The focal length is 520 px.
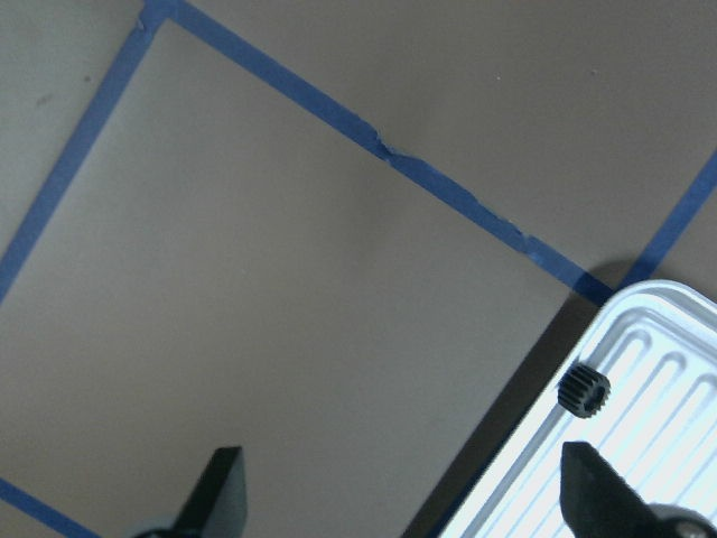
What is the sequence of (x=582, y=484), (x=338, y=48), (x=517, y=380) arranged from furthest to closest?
1. (x=517, y=380)
2. (x=338, y=48)
3. (x=582, y=484)

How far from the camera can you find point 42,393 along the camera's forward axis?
0.819 ft

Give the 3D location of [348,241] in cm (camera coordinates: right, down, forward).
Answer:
(-0.5, -1.2, 23.6)

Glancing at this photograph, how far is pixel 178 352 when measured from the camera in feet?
0.805

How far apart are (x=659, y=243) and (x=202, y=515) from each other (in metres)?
0.217

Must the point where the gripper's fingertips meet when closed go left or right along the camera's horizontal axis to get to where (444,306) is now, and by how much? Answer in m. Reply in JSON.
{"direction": "right", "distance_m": 0.027}

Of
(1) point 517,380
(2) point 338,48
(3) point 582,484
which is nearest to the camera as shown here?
(3) point 582,484

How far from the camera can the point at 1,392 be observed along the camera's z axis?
0.250 meters

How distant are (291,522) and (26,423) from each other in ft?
0.454

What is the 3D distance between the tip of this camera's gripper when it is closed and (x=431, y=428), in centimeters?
9.4

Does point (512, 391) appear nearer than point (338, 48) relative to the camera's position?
No

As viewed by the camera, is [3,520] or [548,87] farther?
[3,520]

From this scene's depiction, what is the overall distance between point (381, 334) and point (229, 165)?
103 millimetres

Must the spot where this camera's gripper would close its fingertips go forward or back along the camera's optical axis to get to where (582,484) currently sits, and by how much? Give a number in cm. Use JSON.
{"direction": "back", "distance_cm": 2.9}

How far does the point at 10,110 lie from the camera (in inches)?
9.02

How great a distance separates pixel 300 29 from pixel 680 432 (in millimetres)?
253

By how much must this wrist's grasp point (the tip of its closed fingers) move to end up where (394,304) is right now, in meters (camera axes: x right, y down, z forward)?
(0.004, -0.041, 0.080)

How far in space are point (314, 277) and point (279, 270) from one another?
1.6 cm

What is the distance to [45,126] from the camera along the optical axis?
0.230 metres

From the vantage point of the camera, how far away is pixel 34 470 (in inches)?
10.08

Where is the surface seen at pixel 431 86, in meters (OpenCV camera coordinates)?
(0.031, -0.079, 0.225)

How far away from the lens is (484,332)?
0.241 metres

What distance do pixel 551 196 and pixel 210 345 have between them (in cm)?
17.0

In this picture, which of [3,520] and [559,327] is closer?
[559,327]

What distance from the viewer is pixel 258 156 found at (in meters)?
0.230

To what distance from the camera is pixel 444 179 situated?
0.231 m

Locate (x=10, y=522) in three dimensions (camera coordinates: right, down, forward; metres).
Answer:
(-0.177, 0.128, 0.261)
